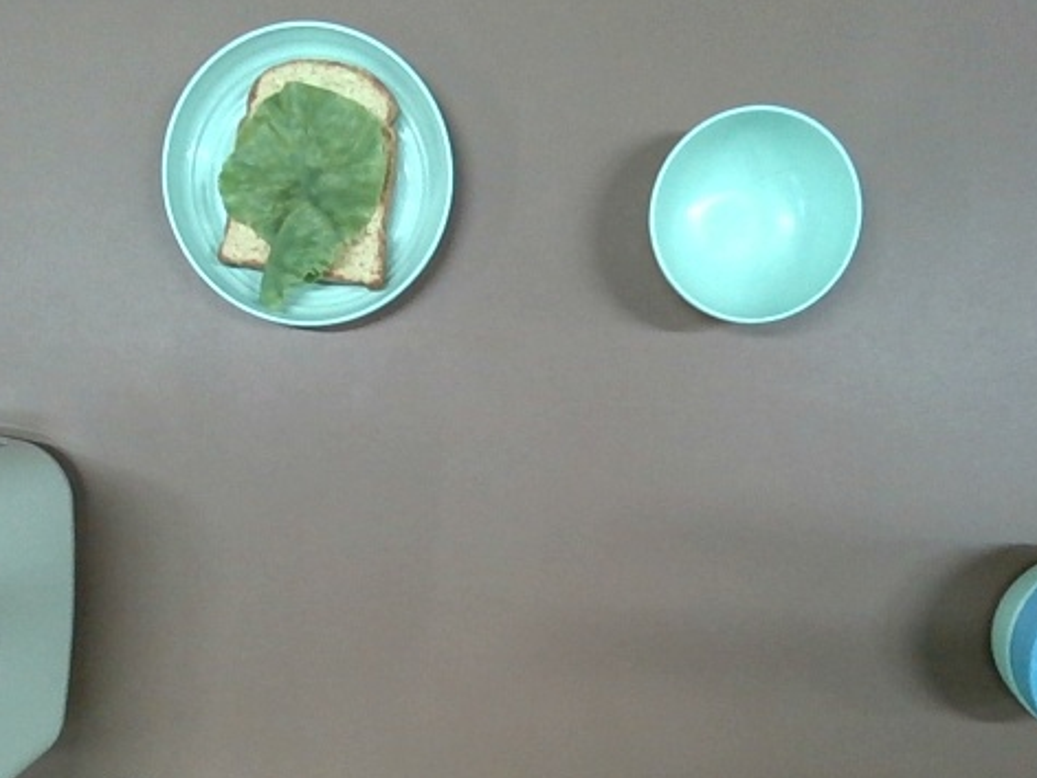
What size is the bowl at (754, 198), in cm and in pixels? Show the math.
Actual span ≈ 13.5 cm
Edge pixels: (755, 106), (755, 321)
Span in pixels = 321 - 106 = 215 px
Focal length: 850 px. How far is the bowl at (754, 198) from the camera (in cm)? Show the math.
Depth = focal length · actual span / span in pixels = 850 · 13.5 / 215 = 53.4 cm
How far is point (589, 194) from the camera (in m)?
0.59
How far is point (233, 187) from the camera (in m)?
0.57
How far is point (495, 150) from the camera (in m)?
0.59
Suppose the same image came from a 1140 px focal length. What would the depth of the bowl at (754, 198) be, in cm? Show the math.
Depth = focal length · actual span / span in pixels = 1140 · 13.5 / 215 = 71.6 cm
